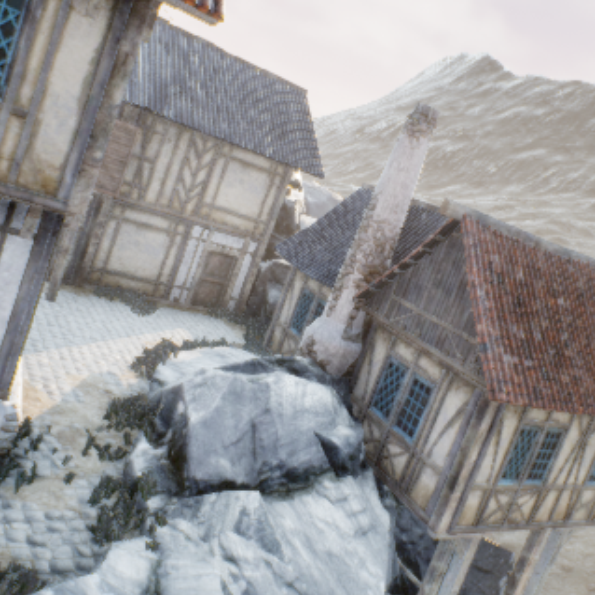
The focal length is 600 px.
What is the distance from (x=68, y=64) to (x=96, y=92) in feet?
1.45

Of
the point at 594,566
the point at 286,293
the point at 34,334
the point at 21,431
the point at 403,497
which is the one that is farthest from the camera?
the point at 594,566

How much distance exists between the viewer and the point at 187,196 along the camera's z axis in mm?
19553

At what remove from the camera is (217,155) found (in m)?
19.5

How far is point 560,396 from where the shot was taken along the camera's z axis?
1167 centimetres

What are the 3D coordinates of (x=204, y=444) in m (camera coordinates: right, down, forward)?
(-1.52, 2.42, 10.28)

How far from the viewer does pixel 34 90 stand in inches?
288

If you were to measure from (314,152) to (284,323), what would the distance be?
6.83 metres

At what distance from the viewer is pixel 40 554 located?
25.7 ft

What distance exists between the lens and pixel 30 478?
29.5ft

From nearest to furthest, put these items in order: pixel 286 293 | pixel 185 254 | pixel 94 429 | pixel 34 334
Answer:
pixel 94 429 < pixel 34 334 < pixel 286 293 < pixel 185 254

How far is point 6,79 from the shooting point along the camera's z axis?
7.17 m

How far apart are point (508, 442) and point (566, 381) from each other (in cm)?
178

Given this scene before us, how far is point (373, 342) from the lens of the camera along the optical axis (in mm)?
14069

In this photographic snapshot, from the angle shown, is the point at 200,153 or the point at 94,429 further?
the point at 200,153

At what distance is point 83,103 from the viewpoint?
758cm

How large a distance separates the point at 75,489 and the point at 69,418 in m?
2.17

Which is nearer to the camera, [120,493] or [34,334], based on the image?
[120,493]

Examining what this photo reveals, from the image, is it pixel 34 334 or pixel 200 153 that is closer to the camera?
pixel 34 334

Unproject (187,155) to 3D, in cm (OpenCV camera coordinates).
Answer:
(-347, -459, 1907)

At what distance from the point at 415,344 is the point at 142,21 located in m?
8.36

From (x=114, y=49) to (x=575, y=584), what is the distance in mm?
29609

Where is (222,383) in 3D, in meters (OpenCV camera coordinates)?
(-1.36, 1.56, 11.39)
